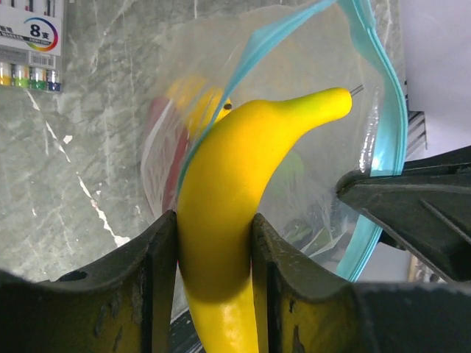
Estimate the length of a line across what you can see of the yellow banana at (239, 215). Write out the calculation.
True span ≈ 10.4 cm
Edges: (196, 329), (283, 101)
Span in pixels = √((283 − 196)² + (329 − 101)²) = 244 px
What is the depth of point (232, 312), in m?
0.132
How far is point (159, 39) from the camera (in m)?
0.327
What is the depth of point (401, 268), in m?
0.776
